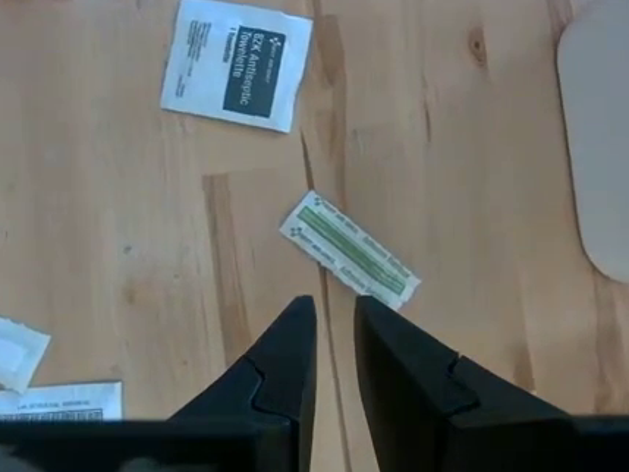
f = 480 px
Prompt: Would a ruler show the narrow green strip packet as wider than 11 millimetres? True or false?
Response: True.

